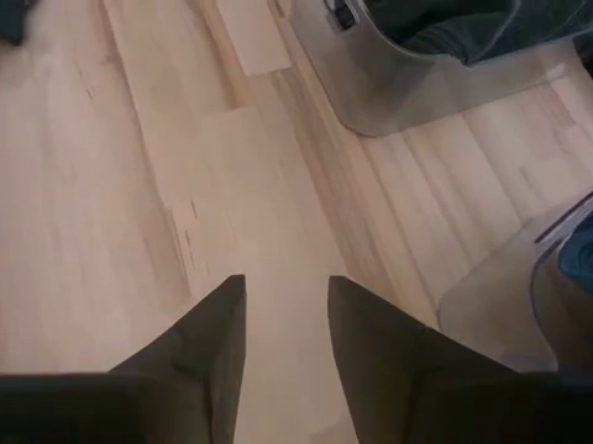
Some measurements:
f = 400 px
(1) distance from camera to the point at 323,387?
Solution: 0.271m
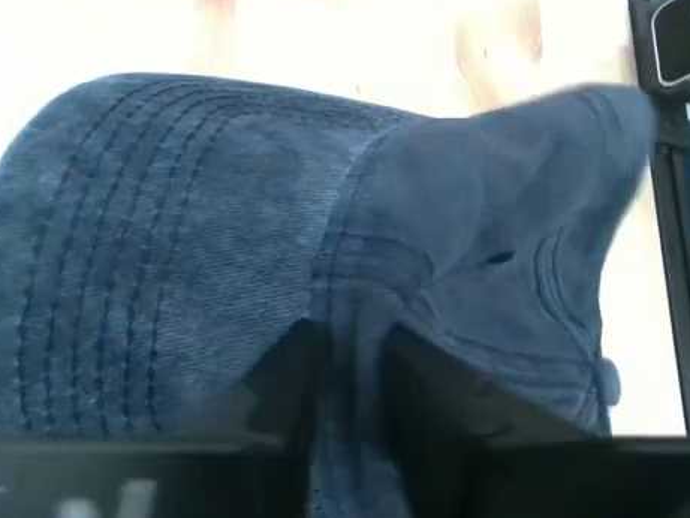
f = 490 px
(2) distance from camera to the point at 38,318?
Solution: 0.092m
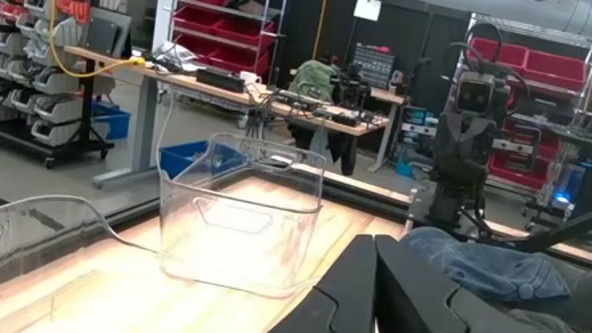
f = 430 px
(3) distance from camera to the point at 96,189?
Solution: 2.819m
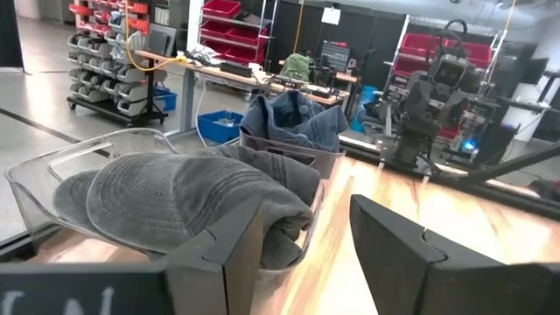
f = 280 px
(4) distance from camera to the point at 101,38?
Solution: 2.884m
